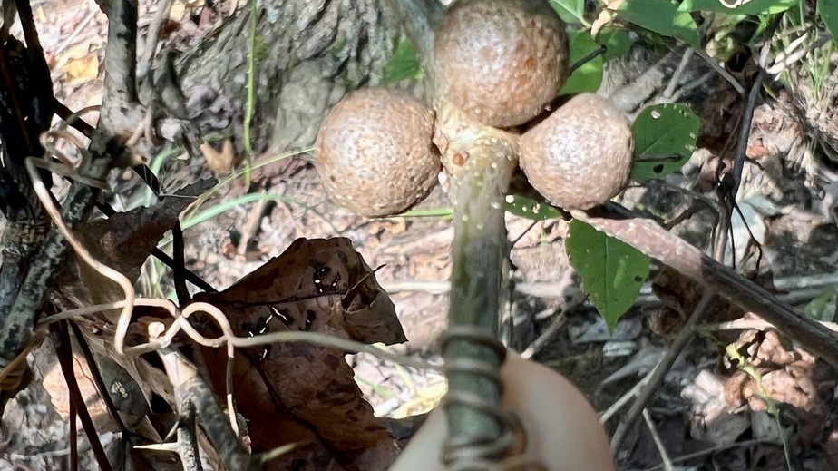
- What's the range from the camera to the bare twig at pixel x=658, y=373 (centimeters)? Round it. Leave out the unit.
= 45
